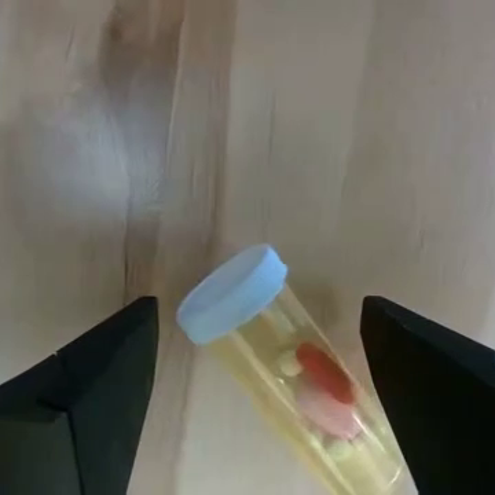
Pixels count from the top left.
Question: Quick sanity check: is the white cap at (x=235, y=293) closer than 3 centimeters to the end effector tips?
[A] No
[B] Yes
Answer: B

